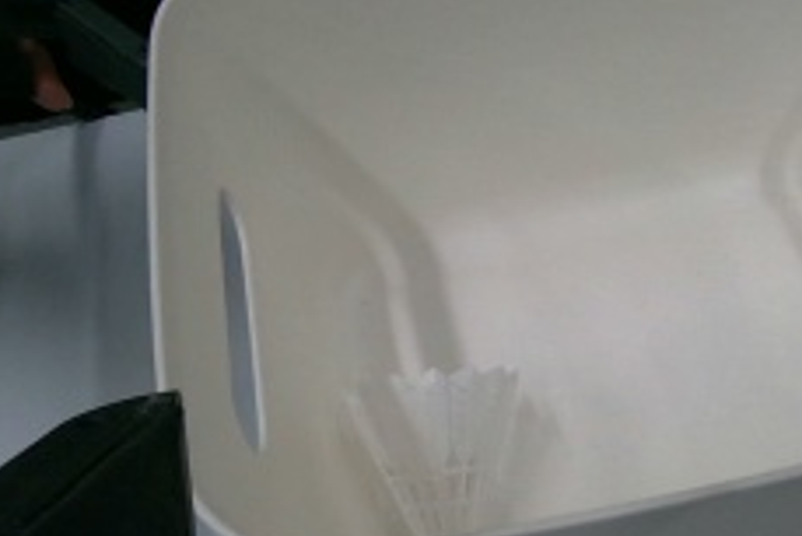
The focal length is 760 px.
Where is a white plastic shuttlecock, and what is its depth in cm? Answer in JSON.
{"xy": [432, 422], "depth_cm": 28.2}
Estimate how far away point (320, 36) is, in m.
0.243
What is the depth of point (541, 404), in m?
0.302
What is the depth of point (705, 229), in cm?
33.3
